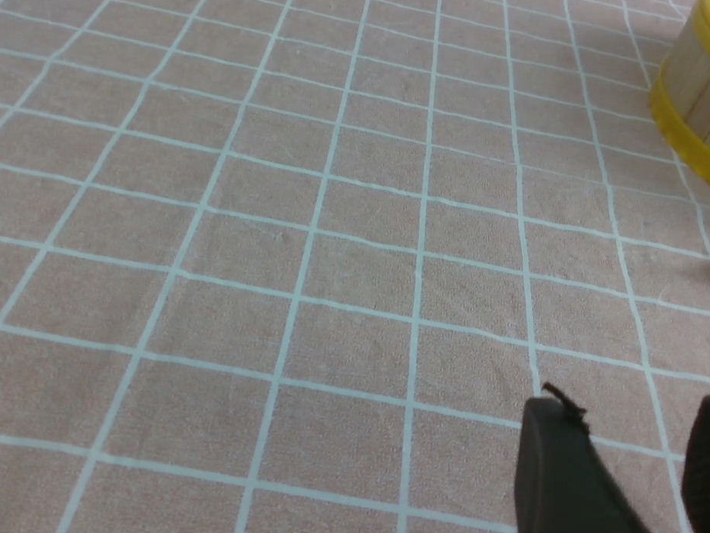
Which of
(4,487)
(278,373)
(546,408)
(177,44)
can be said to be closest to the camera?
(546,408)

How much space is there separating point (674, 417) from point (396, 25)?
0.315 m

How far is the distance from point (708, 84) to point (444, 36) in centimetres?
16.9

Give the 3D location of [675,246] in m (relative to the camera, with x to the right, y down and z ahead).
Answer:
(0.163, -0.010, 0.351)

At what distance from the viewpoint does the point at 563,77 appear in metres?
0.461

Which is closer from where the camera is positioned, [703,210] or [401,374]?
[401,374]

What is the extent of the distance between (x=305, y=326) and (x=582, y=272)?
138 millimetres

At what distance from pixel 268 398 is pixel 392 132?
7.34 inches

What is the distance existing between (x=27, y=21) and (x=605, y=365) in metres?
0.345

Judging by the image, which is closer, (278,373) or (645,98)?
(278,373)

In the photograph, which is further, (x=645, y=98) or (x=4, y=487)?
(x=645, y=98)

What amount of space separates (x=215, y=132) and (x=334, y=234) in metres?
0.088

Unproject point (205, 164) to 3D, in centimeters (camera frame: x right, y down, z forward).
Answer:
(-7.0, -4.7, 32.5)

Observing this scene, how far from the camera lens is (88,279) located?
26.3cm

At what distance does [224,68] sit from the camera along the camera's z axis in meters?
0.389

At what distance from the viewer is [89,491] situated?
20.6cm

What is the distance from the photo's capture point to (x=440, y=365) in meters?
0.265

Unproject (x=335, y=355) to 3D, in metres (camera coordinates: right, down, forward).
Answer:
(-0.007, 0.034, 0.259)

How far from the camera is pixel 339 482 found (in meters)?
0.222

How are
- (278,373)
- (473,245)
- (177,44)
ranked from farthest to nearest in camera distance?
1. (177,44)
2. (473,245)
3. (278,373)

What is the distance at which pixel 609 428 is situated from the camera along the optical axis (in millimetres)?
259

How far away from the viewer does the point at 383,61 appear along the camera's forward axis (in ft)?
1.414

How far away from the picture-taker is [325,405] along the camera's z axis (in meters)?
0.242
